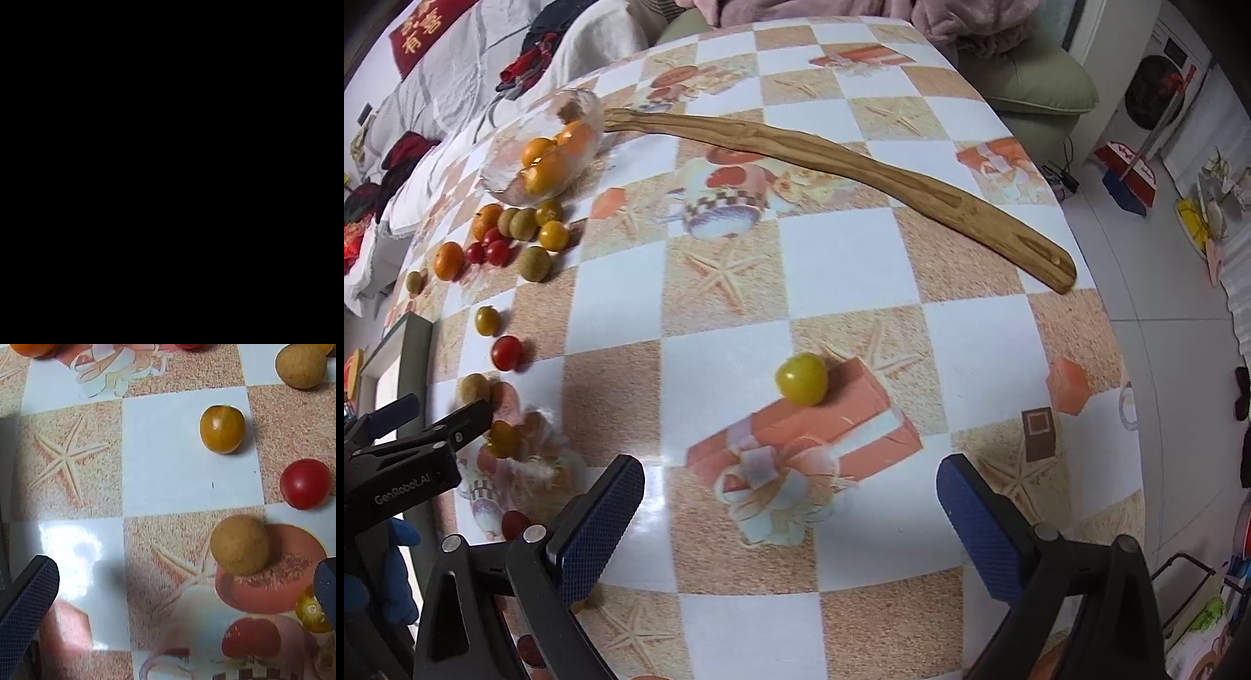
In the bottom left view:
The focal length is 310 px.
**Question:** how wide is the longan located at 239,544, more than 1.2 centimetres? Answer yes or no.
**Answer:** yes

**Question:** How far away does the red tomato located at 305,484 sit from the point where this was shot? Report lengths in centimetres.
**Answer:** 12.2 centimetres

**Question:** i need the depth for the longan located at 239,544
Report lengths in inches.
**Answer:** 4.6 inches

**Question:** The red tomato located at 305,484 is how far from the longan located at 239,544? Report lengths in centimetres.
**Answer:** 3.8 centimetres

